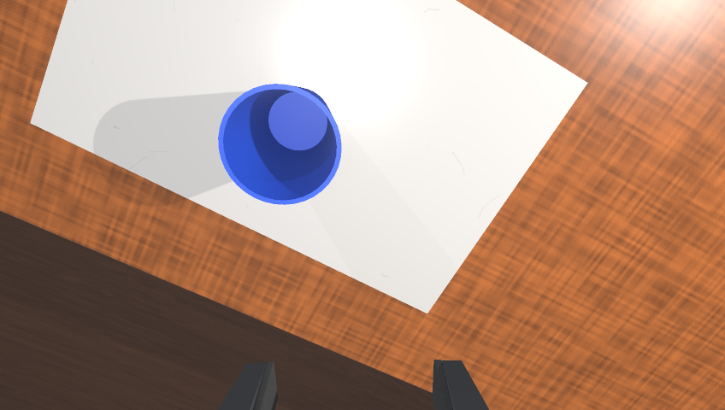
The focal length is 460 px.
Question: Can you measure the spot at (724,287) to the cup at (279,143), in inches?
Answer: 16.5 inches

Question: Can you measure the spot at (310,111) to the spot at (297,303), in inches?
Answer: 6.9 inches

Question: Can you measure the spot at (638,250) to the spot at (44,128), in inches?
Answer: 19.9 inches

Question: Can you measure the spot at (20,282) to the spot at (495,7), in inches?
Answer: 50.8 inches

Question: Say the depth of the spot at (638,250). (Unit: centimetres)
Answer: 40.6 centimetres

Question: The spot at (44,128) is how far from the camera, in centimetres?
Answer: 36.4 centimetres

